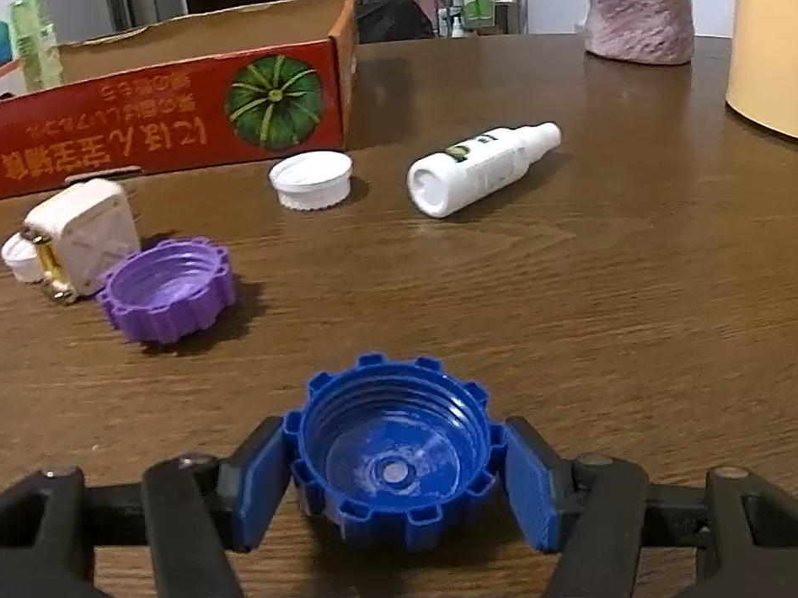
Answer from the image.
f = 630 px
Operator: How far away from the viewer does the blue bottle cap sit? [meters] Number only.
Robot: 0.139
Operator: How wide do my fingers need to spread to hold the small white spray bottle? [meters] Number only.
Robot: 0.028
